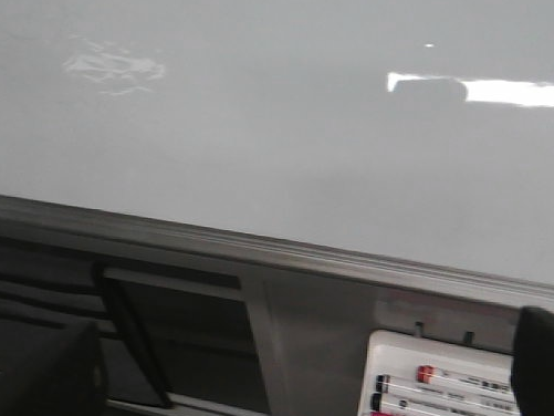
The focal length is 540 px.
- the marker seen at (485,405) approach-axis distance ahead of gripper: 245 millimeters
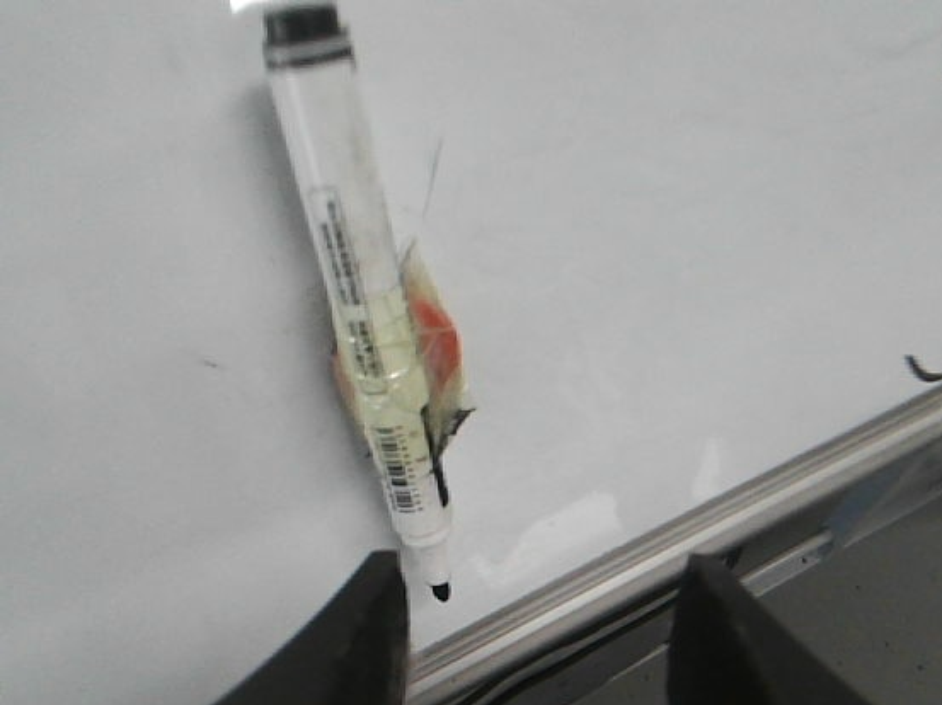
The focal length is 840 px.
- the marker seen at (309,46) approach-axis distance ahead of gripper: 62 millimeters
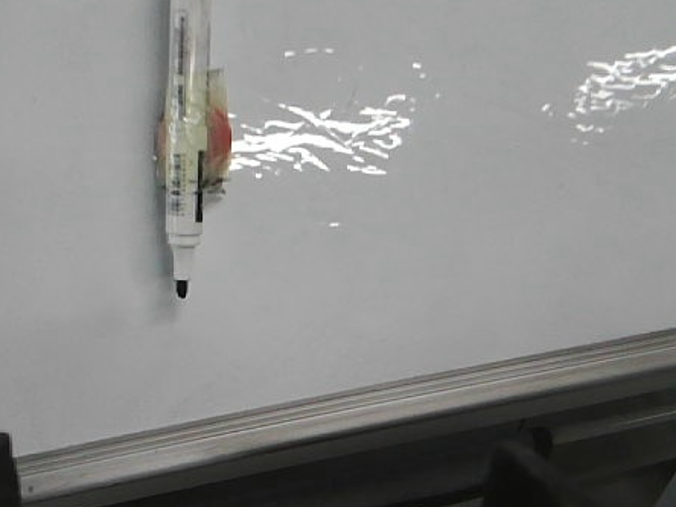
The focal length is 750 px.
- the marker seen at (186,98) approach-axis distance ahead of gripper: 199 millimeters
